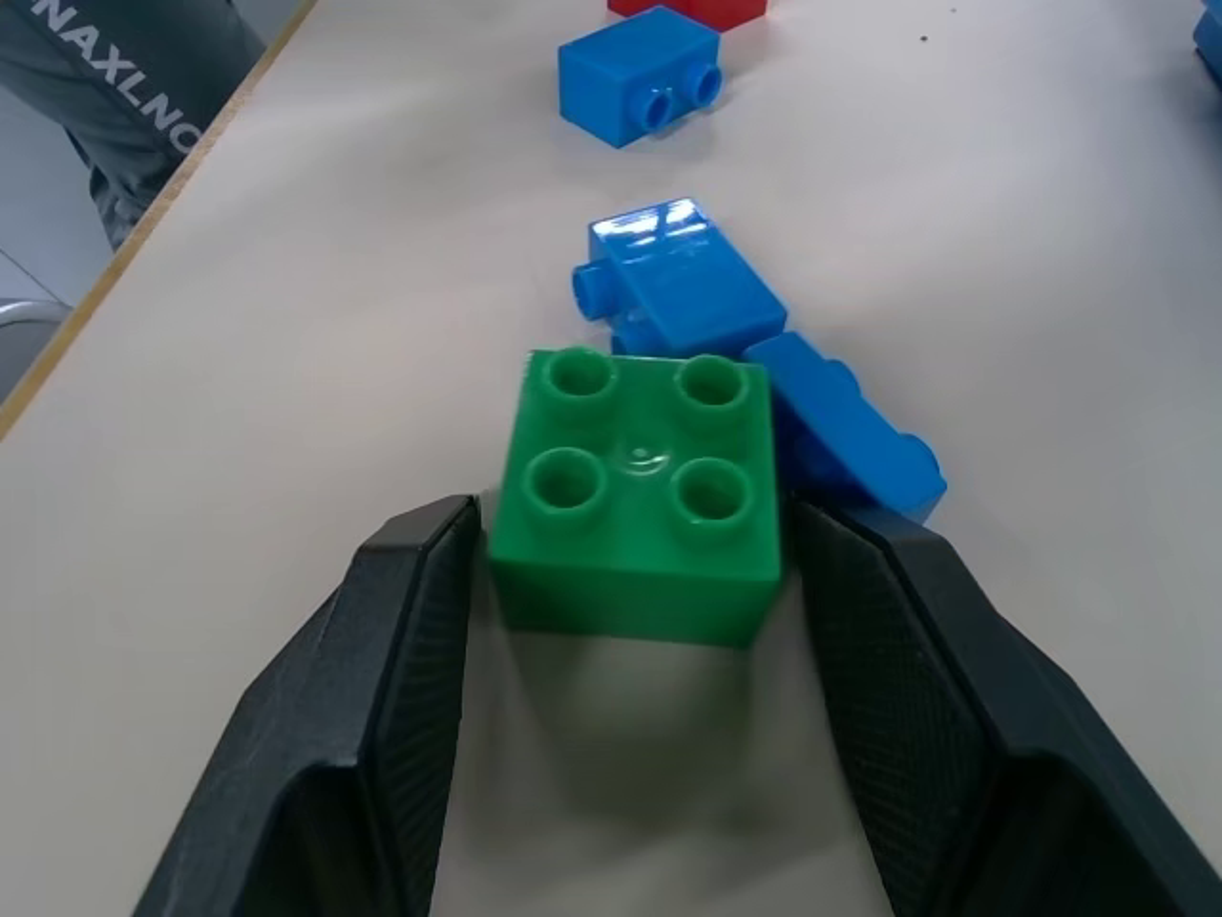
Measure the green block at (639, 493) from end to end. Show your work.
Actual size ≈ 3.6 cm
Opposite edges: (628, 635), (651, 359)
Apparent size = √((651 − 628)² + (635 − 359)²) = 277 px
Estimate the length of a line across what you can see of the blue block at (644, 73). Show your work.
Actual size ≈ 3.7 cm
Opposite edges: (559, 110), (718, 43)
Apparent size = √((718 − 559)² + (110 − 43)²) = 173 px
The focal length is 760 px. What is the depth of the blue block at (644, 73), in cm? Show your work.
Depth = focal length × actual size ÷ apparent size = 760 × 3.7 ÷ 173 = 16.3 cm
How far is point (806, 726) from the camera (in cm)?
8.9
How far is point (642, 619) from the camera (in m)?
0.090
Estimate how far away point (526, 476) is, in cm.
8.3
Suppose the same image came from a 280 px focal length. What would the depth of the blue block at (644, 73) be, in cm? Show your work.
Depth = focal length × actual size ÷ apparent size = 280 × 3.7 ÷ 173 = 6.0 cm
